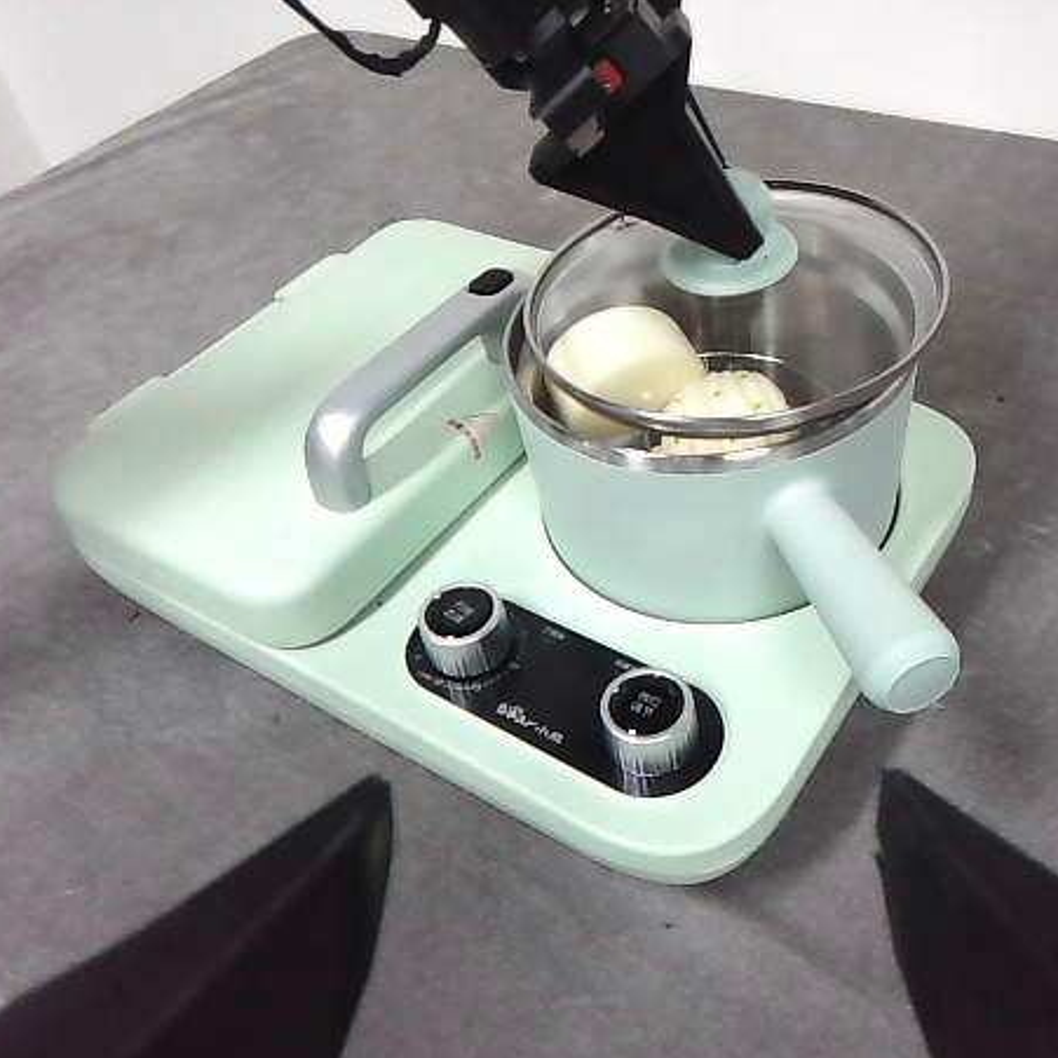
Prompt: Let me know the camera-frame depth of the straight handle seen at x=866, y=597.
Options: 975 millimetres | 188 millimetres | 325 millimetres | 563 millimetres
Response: 325 millimetres

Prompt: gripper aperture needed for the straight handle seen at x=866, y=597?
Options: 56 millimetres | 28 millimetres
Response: 28 millimetres

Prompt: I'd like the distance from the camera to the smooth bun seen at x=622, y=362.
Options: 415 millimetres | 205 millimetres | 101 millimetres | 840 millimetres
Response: 415 millimetres

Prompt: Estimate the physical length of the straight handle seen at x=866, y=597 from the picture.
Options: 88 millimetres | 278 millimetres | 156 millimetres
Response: 88 millimetres

